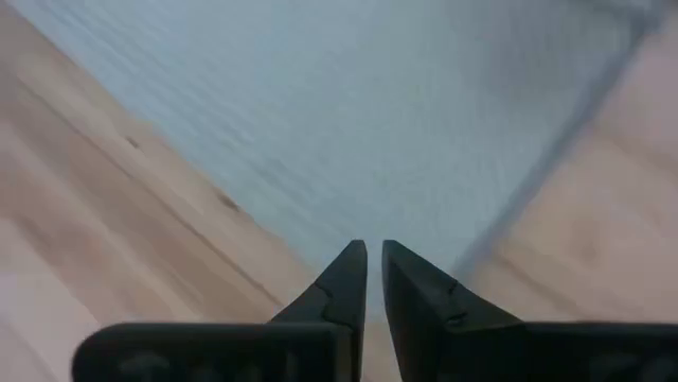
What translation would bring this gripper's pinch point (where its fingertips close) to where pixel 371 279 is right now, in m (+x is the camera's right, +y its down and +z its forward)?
(0.005, 0.023, 0.055)

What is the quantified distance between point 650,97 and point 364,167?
0.413ft

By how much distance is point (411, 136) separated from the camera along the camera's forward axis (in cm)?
16.8

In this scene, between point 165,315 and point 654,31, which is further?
point 165,315

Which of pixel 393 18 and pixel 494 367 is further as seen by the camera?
pixel 393 18

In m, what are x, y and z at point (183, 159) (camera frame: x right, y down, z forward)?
(-0.091, -0.019, 0.200)

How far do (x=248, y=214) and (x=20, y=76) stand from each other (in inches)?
8.34

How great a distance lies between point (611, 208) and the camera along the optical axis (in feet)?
0.469

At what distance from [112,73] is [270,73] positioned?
0.374 feet

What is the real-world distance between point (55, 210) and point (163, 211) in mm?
85

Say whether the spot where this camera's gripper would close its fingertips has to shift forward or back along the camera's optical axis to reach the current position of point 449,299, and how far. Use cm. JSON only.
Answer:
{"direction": "back", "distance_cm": 4.3}

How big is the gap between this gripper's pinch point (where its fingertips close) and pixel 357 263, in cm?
2.4

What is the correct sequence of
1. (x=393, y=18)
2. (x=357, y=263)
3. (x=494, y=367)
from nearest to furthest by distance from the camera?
(x=494, y=367), (x=357, y=263), (x=393, y=18)

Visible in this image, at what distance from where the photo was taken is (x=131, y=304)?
197mm

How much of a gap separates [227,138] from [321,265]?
3.52 inches

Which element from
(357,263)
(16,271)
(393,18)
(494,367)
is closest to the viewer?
(494,367)

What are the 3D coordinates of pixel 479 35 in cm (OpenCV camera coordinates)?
(6.8, -7.6, 16.6)

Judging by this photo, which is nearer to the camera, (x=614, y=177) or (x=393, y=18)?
(x=614, y=177)

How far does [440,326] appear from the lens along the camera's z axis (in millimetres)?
63

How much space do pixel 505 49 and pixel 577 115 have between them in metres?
0.044

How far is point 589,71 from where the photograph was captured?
0.152 meters

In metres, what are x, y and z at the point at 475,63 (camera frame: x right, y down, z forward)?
(0.065, -0.062, 0.165)

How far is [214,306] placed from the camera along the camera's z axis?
184 millimetres

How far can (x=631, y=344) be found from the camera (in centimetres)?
3.5

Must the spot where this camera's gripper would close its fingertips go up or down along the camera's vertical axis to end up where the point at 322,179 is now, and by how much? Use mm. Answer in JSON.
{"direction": "up", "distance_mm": 25}

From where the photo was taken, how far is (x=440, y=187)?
0.162m

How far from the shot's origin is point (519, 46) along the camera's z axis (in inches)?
6.32
